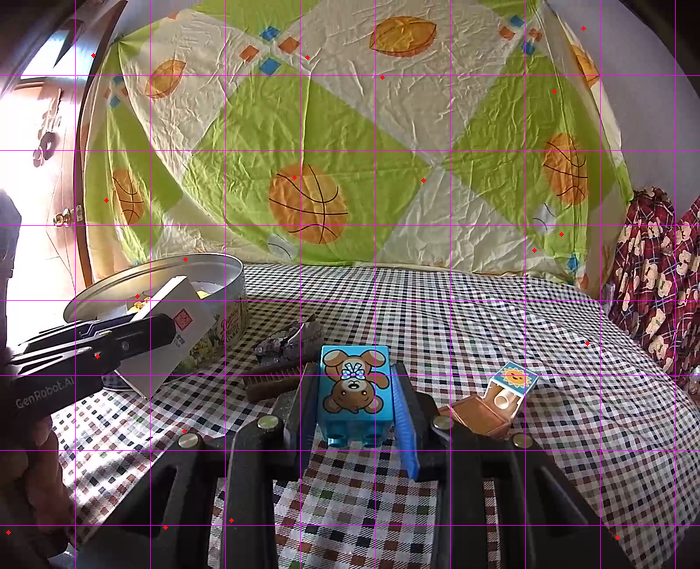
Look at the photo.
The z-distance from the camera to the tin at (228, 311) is 25.6 cm.
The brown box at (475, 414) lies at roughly 16.5 cm from the camera.
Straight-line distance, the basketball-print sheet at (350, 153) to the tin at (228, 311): 35.9 cm.
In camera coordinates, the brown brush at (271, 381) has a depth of 20.1 cm.
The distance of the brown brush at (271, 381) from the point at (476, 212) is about 46.3 cm.
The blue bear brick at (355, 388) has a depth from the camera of 10.9 cm.
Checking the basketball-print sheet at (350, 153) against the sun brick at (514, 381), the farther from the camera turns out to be the basketball-print sheet.
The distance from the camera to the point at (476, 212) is 46.1 cm.
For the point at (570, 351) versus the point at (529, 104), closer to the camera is the point at (570, 351).
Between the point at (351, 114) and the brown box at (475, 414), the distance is 50.0 cm.
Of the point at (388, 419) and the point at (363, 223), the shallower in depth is the point at (388, 419).
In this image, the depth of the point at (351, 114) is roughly 41.0 cm.
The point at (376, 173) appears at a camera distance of 45.4 cm.
